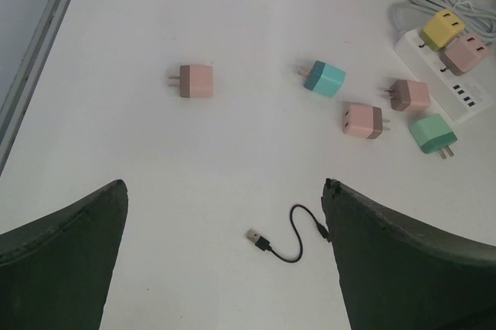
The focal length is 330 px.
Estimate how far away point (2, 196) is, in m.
0.397
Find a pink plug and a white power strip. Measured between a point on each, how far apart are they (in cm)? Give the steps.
Pink plug: at (196, 74), depth: about 45.0 cm
White power strip: at (460, 95), depth: about 46.7 cm
Difference across the image: about 37.6 cm
Depth difference = 46.7 - 45.0 = 1.7 cm
Total distance = sqrt(difference across the image^2 + depth difference^2) = sqrt(37.6^2 + 1.7^2) = 37.6 cm
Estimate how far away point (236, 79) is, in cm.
48.5
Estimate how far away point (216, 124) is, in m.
0.455
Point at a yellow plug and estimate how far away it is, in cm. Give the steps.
Position in the image: (444, 26)
Edge pixels: (431, 19), (451, 40)
Size in the image = sqrt((451 - 431)^2 + (40 - 19)^2) = 29 px
True size: about 4.2 cm
Distance = focal length * true size / size in the image = 330 * 4.2 / 29 = 47.8 cm
